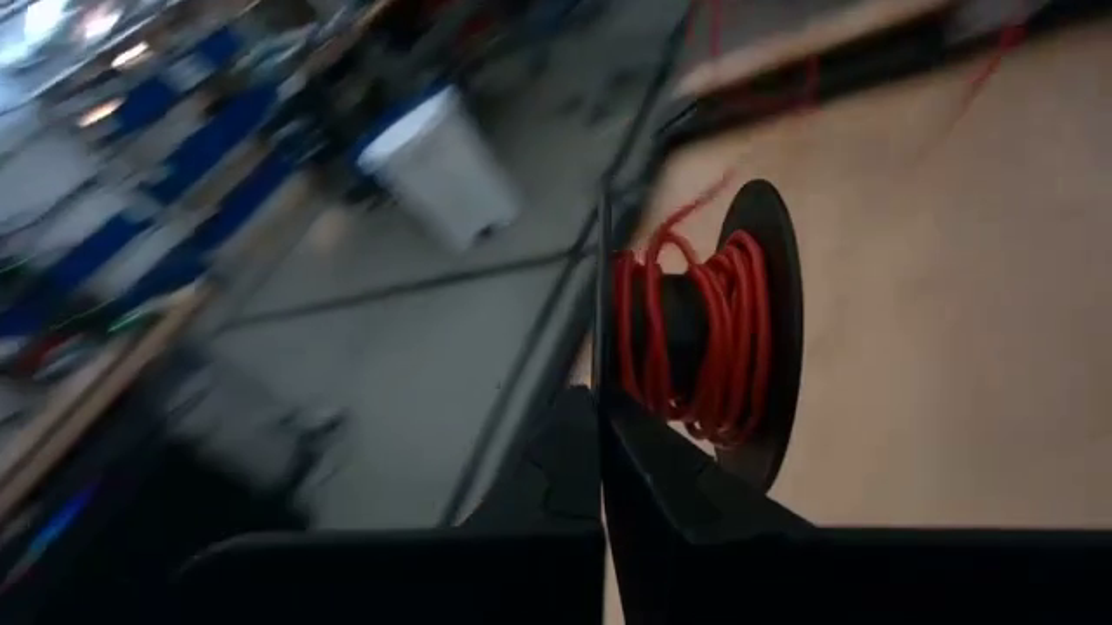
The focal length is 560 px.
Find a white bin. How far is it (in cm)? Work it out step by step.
Position in the image: (430, 162)
Endpoints: (401, 117), (474, 240)
Size in the image = sqrt((474 - 401)^2 + (240 - 117)^2) = 143 px
Real size ≈ 62.4 cm
Depth = focal length * real size / size in the image = 560 * 62.4 / 143 = 244.4 cm
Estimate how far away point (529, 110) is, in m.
3.513
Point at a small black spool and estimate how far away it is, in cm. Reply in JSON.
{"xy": [758, 216], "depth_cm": 13.2}
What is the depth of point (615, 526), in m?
0.086
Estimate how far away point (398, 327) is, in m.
2.593
